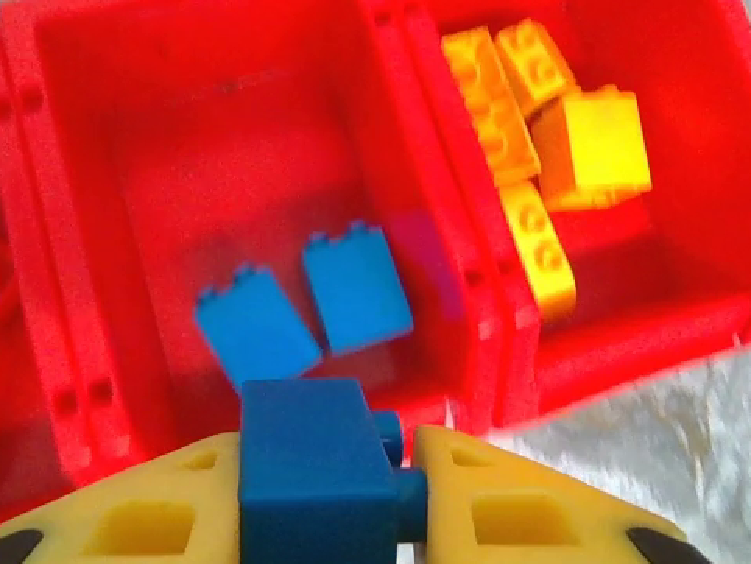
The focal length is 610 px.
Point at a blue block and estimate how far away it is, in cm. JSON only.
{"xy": [352, 276], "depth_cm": 22.5}
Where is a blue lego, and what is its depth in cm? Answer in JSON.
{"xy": [324, 500], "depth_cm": 6.4}
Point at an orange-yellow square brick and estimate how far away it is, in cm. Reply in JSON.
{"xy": [588, 136], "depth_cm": 24.2}
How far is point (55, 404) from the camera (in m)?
0.167
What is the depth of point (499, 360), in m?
0.191
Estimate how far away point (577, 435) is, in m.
0.255
